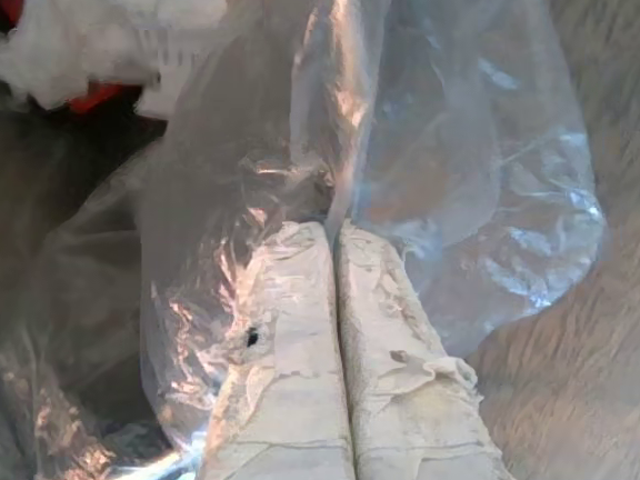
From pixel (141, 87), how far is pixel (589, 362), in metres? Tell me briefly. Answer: Best guess: 0.325 m.
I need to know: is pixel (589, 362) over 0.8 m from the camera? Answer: No
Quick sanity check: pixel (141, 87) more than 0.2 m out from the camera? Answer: Yes
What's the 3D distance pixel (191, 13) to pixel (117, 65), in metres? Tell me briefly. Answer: Straight line: 0.047 m.
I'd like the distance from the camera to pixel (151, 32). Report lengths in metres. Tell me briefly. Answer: Approximately 0.333 m.
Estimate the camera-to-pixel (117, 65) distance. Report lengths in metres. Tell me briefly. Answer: About 0.344 m.
